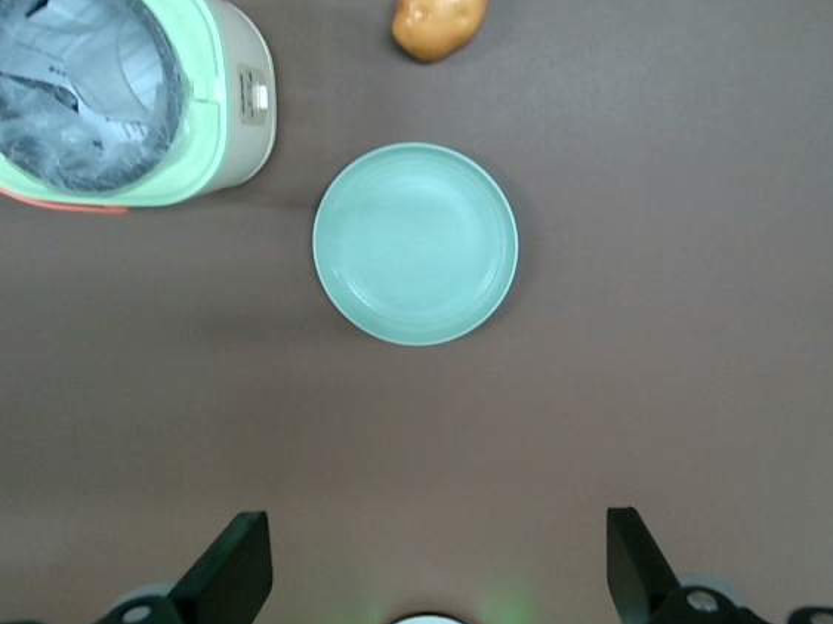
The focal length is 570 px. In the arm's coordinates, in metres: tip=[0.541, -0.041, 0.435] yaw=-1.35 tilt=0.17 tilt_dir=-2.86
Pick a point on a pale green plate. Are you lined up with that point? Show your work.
Pale green plate: pixel (416, 246)
Going straight down, the gripper lands at: (466, 234)
Error right in the picture ≈ -0.049 m
Error up in the picture ≈ -0.010 m
Picture right, in the arm's axes = (cos(yaw), sin(yaw)) = (cos(-1.35), sin(-1.35)) = (0.219, -0.976)
Picture up, in the arm's axes = (-sin(yaw), cos(yaw)) = (0.976, 0.219)
Move = error right × picture right + error up × picture up = -0.049 × (0.219, -0.976) + (-0.010) × (0.976, 0.219) = (-0.020, 0.046) m
New position = tip + move = (0.541, -0.041) + (-0.020, 0.046) = (0.521, 0.005) m
Length of the move = √((-0.020)² + 0.046²) = 0.050 m
Lined up (within 0.02 m)? 0.050 ≥ 0.02, so no
